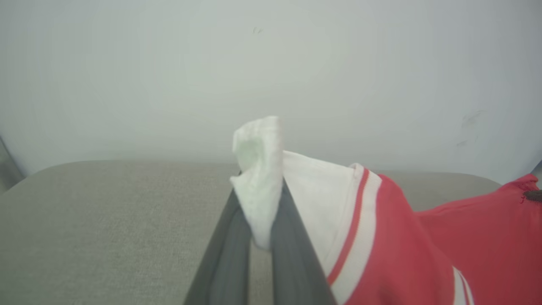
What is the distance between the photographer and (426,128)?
652 millimetres

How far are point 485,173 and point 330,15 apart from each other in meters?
0.889

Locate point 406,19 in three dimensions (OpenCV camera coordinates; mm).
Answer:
(332, -304, 491)

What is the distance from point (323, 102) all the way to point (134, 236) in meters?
0.502

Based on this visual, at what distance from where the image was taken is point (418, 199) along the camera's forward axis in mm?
398

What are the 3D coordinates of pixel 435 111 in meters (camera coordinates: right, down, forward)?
(0.509, -0.102, 0.625)

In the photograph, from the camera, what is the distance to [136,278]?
21.6cm

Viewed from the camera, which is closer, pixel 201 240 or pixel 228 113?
pixel 201 240

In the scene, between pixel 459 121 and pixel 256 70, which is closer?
pixel 256 70

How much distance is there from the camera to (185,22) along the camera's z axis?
447 millimetres

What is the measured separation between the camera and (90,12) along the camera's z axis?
41.9cm

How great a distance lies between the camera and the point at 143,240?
0.841 ft

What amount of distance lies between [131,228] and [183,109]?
0.340 meters

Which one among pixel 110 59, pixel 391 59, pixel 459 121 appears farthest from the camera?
pixel 459 121

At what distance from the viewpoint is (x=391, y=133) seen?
0.644 m

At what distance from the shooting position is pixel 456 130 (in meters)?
0.669

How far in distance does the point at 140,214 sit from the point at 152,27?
394mm

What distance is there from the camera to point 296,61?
51.0cm

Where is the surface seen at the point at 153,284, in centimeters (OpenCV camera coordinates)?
(-12.2, 14.8, 21.4)

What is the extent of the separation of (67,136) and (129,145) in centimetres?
16.0

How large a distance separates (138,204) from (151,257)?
10.1 cm

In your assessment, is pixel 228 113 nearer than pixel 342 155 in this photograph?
Yes

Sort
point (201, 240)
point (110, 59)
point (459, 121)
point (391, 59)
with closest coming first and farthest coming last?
1. point (201, 240)
2. point (110, 59)
3. point (391, 59)
4. point (459, 121)
